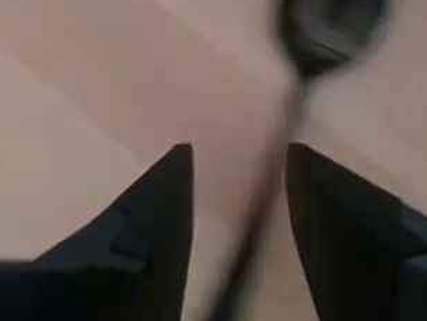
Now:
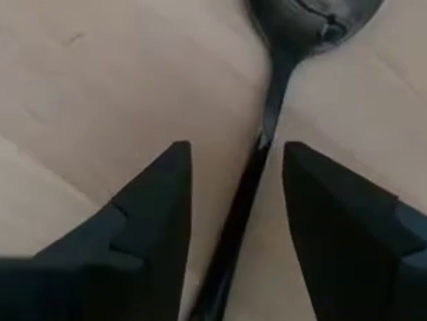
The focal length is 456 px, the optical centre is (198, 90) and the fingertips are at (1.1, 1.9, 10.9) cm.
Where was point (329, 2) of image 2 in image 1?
[331, 36]
